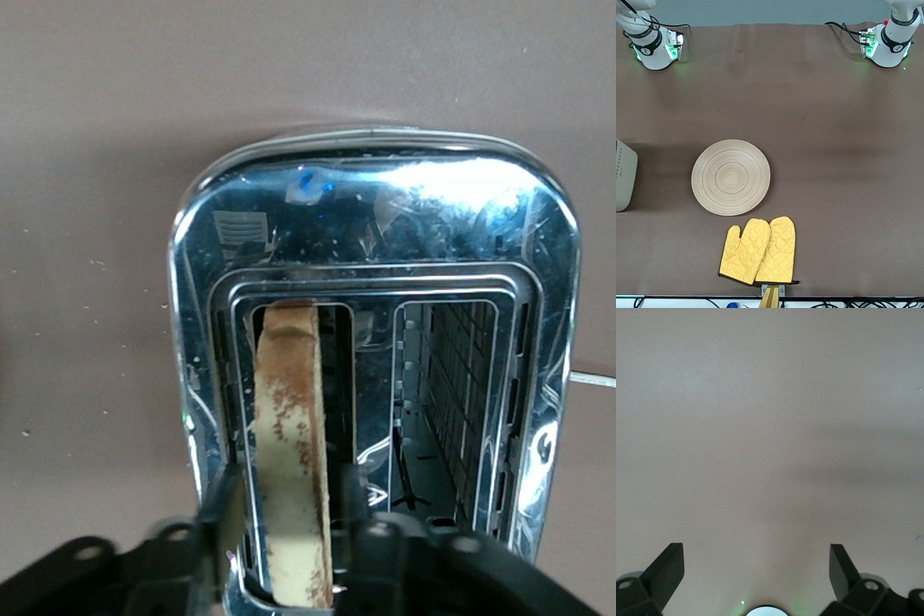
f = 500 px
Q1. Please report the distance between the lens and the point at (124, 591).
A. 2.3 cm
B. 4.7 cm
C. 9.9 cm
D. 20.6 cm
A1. C

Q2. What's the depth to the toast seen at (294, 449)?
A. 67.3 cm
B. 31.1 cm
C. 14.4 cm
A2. C

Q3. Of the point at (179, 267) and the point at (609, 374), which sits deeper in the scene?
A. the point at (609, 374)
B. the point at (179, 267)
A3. A

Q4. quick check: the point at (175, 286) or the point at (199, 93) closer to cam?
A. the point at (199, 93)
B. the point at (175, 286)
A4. B

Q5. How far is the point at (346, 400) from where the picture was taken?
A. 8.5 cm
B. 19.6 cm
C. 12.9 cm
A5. B

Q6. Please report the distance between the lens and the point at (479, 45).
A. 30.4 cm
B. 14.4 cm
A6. A

